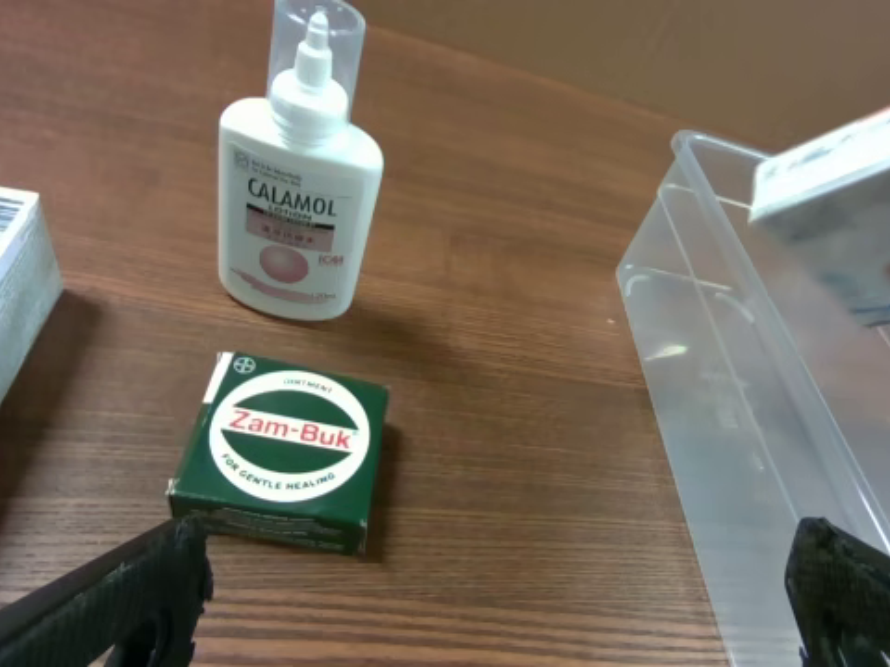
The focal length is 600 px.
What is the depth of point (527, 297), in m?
0.357
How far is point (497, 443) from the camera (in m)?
0.279
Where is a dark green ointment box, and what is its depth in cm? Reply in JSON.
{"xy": [275, 478], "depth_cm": 20.5}
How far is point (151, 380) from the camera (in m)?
0.242
